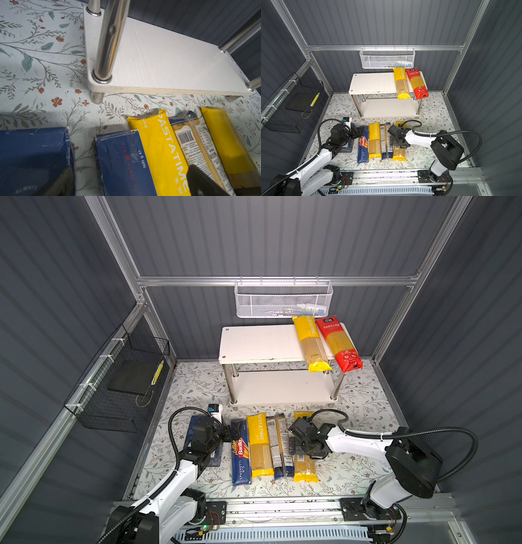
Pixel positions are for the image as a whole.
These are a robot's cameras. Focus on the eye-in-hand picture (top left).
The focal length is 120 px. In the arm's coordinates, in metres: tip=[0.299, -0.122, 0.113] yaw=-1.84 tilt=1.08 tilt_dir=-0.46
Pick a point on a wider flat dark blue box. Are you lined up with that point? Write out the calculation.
Wider flat dark blue box: at (17, 154)
Going straight down, the gripper lands at: (111, 177)
Offset right in the picture ≈ -0.090 m
Offset up in the picture ≈ 0.014 m
Picture right, in the arm's axes = (cos(yaw), sin(yaw)) = (cos(-1.84), sin(-1.84)) = (-0.266, -0.964)
Picture up, in the arm's axes = (-sin(yaw), cos(yaw)) = (0.964, -0.266)
Move = offset right · picture right + offset up · picture up = -0.090 · (-0.266, -0.964) + 0.014 · (0.964, -0.266) = (0.037, 0.083) m
New position = tip + move = (0.299, -0.122) + (0.037, 0.083) = (0.336, -0.039) m
Distance to move = √(0.037² + 0.083²) = 0.091 m
Lined up (within 0.02 m)? 0.091 ≥ 0.02, so no
